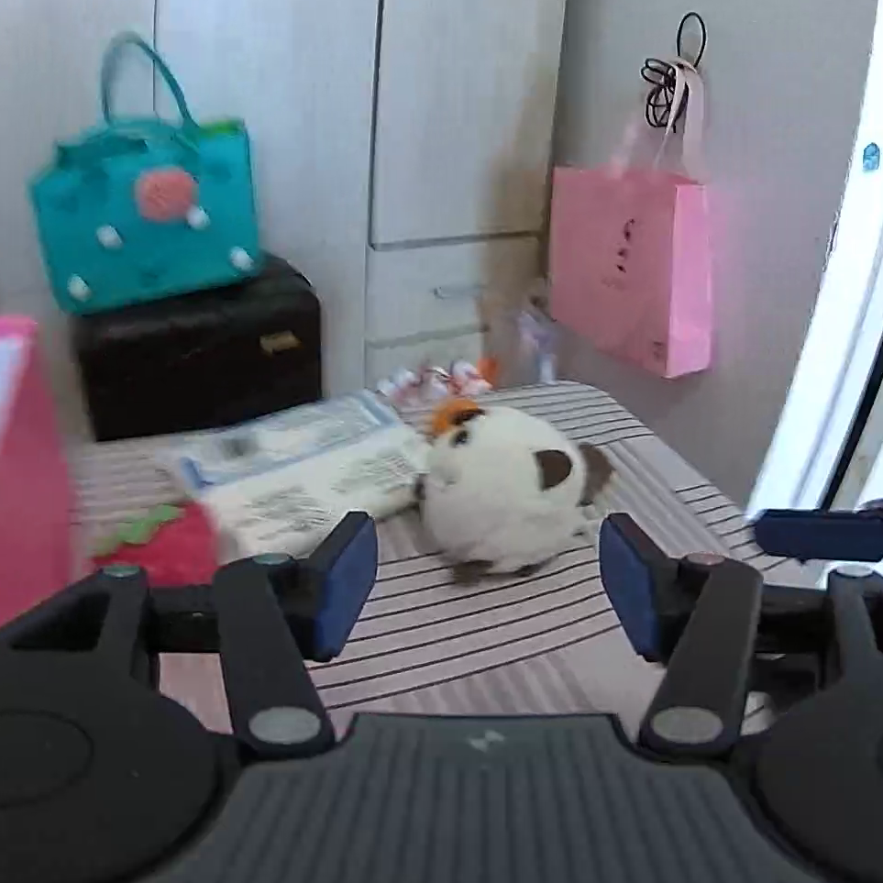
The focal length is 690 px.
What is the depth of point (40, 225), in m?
0.682
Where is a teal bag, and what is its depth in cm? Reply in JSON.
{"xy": [144, 221], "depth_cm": 75.3}
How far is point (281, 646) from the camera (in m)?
0.070
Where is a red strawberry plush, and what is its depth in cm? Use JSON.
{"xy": [162, 544], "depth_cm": 25.1}
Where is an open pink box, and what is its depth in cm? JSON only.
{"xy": [11, 482], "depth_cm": 19.6}
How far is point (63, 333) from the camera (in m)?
0.908
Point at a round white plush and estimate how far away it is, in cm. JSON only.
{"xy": [511, 493], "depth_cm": 28.3}
